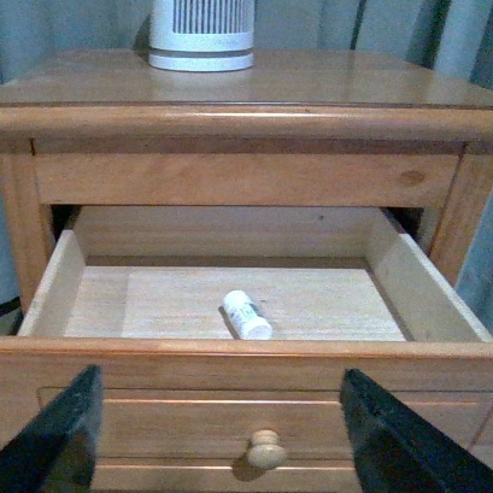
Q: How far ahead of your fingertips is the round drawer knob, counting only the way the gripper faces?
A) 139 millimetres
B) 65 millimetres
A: A
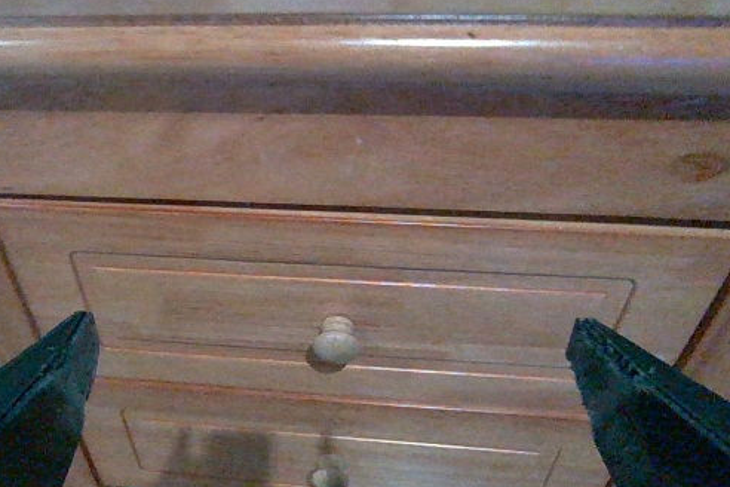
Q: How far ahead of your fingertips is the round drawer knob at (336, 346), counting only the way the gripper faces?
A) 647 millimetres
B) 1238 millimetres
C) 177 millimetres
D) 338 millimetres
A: C
